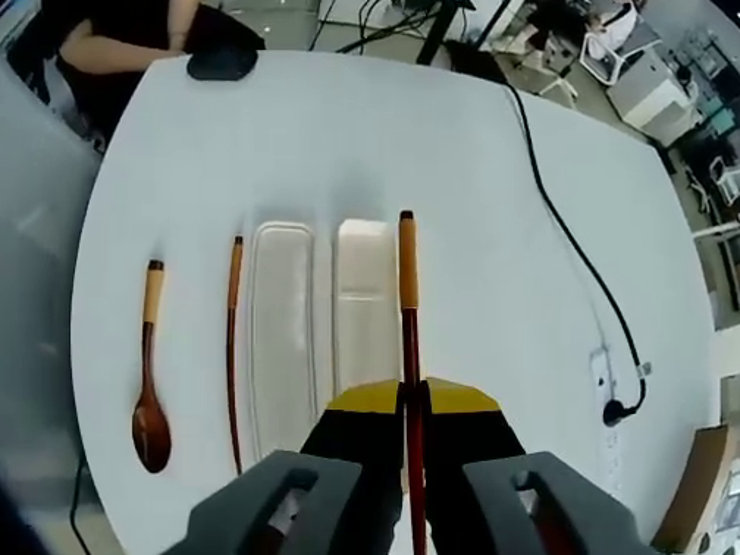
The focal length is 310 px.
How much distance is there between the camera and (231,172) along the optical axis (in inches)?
11.01

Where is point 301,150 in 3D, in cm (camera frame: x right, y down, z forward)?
(-7.5, -13.2, 30.2)

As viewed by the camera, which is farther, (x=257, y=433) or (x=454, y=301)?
(x=454, y=301)

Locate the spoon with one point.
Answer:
[150,391]

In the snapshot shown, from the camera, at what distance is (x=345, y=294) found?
0.270 meters

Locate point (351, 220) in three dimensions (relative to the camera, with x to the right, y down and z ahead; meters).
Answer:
(-0.017, -0.053, 0.286)

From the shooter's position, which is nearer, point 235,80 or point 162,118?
point 162,118

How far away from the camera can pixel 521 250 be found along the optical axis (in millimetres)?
327

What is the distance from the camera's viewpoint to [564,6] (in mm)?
996

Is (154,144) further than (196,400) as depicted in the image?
Yes

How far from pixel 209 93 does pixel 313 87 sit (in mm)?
137

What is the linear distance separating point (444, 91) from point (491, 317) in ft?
1.045

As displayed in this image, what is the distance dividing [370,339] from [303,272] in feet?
0.272

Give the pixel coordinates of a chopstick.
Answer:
[407, 325]

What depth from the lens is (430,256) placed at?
0.300 metres

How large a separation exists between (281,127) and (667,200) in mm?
872

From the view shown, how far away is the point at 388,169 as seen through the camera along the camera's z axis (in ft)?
1.042

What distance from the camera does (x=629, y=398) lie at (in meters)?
0.310

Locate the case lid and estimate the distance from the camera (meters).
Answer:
[364, 303], 0.266 meters

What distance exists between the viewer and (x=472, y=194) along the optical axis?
1.090ft

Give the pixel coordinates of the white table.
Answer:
(508,207)
